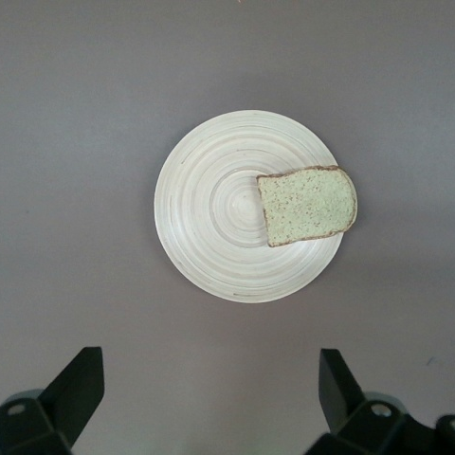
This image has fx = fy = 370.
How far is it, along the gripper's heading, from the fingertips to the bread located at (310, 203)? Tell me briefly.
About 40.8 cm, forward only.
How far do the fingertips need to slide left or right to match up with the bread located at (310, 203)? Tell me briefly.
That's 12.6 cm right.
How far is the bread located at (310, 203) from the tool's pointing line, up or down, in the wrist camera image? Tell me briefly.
7.0 cm up.
